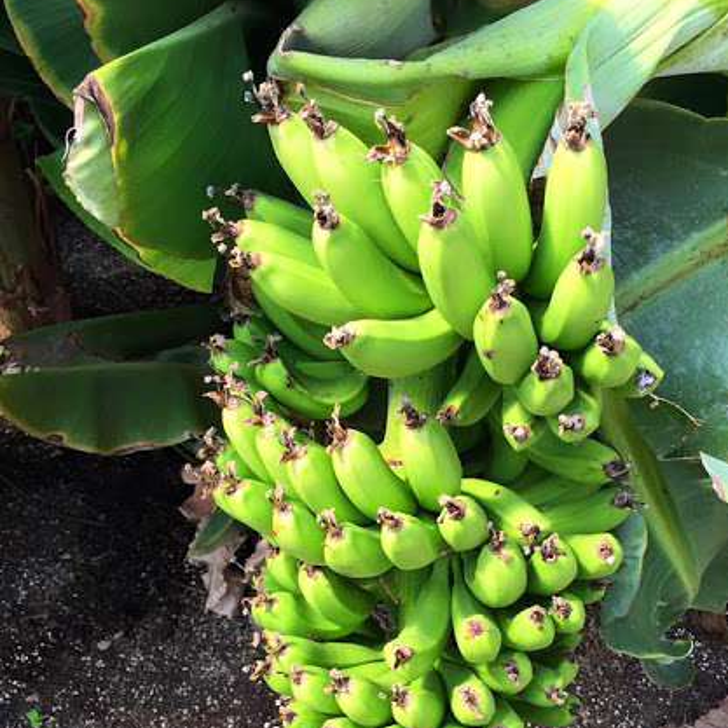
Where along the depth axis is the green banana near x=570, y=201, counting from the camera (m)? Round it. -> 1.2
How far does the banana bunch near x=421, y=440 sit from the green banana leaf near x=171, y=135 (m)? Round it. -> 0.4
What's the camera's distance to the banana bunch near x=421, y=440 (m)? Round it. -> 1.2
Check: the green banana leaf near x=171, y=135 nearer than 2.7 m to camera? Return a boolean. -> True
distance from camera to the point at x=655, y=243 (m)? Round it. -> 1.5
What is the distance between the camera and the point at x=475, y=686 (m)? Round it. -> 1.3
